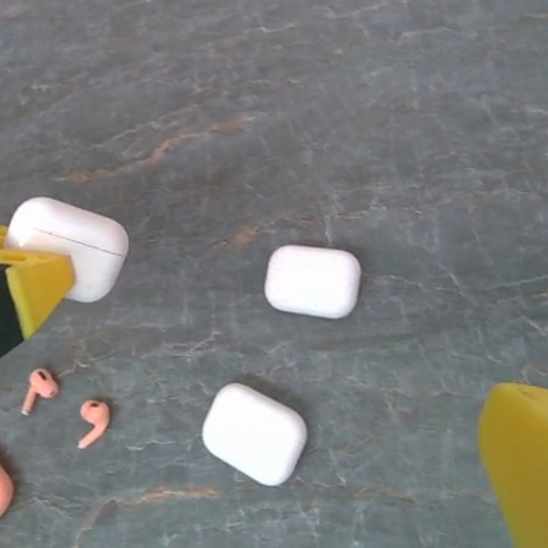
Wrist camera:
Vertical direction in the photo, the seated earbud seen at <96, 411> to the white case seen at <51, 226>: up.
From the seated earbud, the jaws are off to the right as seen in the photo.
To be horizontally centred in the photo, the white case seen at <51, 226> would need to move right.
